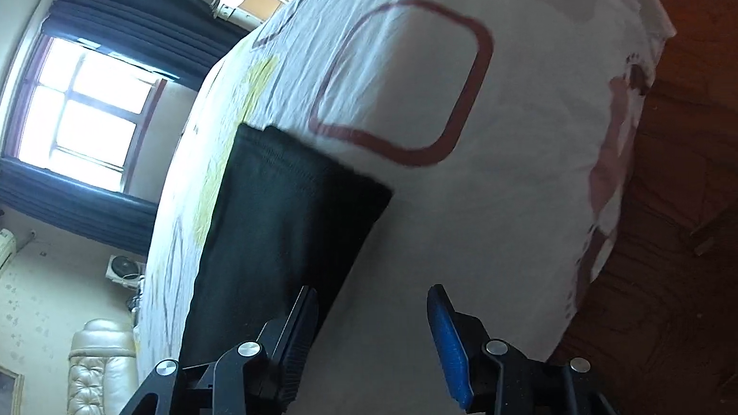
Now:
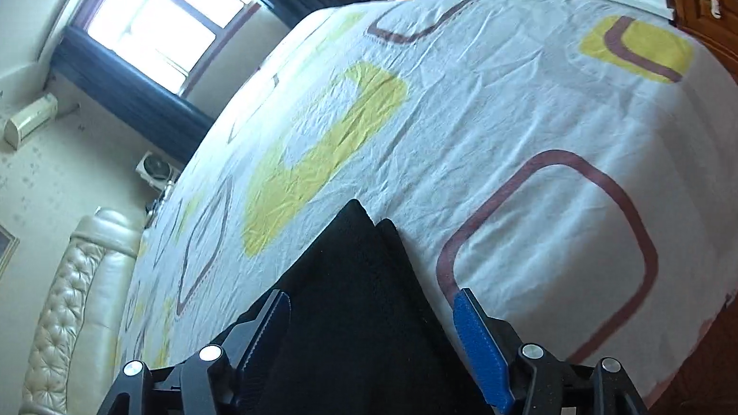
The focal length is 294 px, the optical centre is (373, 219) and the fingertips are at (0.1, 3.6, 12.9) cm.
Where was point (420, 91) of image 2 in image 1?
[286, 52]
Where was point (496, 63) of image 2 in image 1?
[330, 3]
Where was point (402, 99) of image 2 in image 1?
[276, 65]
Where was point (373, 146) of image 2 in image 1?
[261, 103]
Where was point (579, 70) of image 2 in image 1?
out of view
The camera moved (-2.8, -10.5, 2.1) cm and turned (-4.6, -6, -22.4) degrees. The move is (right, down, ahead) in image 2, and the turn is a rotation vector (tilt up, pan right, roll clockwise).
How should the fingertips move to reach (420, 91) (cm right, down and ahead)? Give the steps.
In image 1: (286, 52)
Lens distortion: too large to triangulate
Estimated depth ≈ 23.3 cm
Right of the camera ≈ 4.1 cm
Down from the camera ≈ -11.0 cm
Offset = (right, down, depth) - fingertips = (4.1, -11.0, 23.3) - (0.1, 3.6, 12.9) = (4.0, -14.6, 10.4) cm
Between the fingers? no
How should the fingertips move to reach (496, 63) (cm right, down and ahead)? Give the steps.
In image 1: (330, 3)
Lens distortion: too large to triangulate
Estimated depth ≈ 19.0 cm
Right of the camera ≈ 9.6 cm
Down from the camera ≈ -12.1 cm
Offset = (right, down, depth) - fingertips = (9.6, -12.1, 19.0) - (0.1, 3.6, 12.9) = (9.5, -15.7, 6.1) cm
Between the fingers? no
